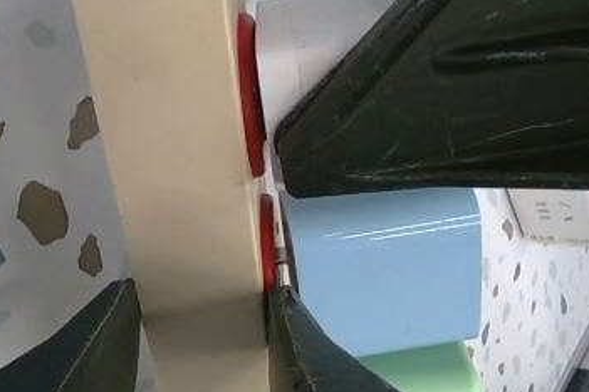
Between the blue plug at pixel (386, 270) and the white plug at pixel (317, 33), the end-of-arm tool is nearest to the blue plug.
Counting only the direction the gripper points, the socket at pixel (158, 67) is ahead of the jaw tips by 0.016 m.
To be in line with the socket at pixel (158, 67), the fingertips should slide 0.006 m to the left.
